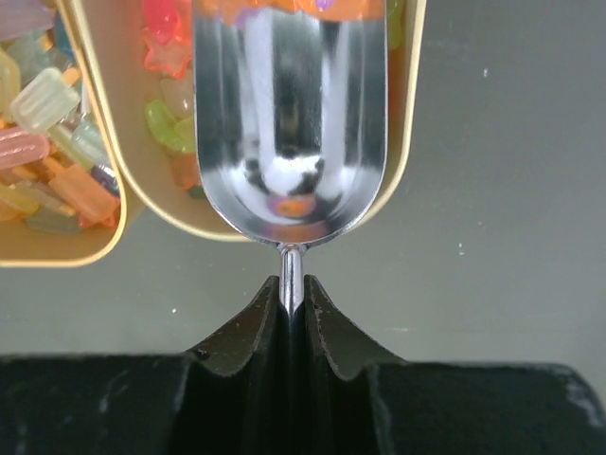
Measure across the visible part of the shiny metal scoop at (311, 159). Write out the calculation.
True size ≈ 5.9 cm
Opposite edges: (199, 159), (385, 159)
Apparent size = 385 − 199 = 186 px
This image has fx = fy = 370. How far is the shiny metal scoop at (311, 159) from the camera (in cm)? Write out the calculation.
Distance from the camera = focal length × true size ÷ apparent size = 370 × 5.9 ÷ 186 = 11.7 cm
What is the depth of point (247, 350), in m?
0.077
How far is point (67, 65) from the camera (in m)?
0.139
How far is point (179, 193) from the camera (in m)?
0.153
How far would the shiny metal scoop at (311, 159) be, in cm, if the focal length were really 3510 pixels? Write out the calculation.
Distance from the camera = focal length × true size ÷ apparent size = 3510 × 5.9 ÷ 186 = 111.3 cm
